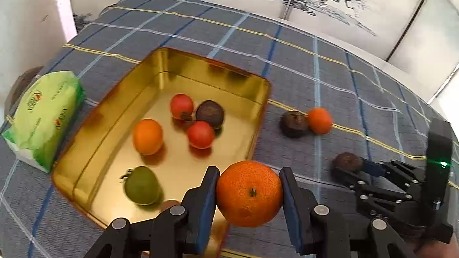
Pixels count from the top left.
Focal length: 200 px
Q1. After trading the spots of the dark fruit near 293,121 and the green fruit near 142,188, which way would the dark fruit near 293,121 have moved in the picture, left or right?
A1. left

Q2. Sweeping the green fruit near 142,188 away from the dark fruit near 293,121 means moving it which way in the image, left or right?
A2. left

